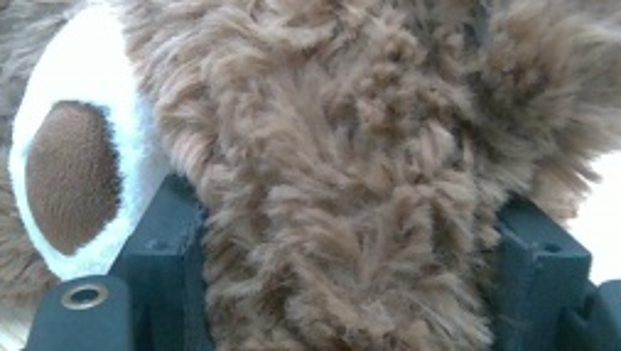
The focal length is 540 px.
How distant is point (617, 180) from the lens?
0.19m

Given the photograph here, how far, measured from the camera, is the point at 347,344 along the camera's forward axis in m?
0.08

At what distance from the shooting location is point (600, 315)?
6.6cm

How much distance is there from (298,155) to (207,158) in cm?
1.4

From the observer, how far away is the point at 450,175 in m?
0.07

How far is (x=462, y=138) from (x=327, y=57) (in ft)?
0.07

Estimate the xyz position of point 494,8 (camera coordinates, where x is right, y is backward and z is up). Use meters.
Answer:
(0.025, -0.074, 0.023)

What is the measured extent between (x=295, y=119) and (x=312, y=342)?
0.03 m

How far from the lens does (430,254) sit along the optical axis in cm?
7.6

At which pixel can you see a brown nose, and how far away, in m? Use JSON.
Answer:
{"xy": [72, 160], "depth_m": 0.092}

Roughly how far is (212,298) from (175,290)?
1.1 cm

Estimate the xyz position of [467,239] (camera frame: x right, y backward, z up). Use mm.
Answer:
(22, -76, -9)

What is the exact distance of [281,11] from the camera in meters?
0.08

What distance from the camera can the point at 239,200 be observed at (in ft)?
0.26

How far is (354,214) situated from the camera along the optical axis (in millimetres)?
76
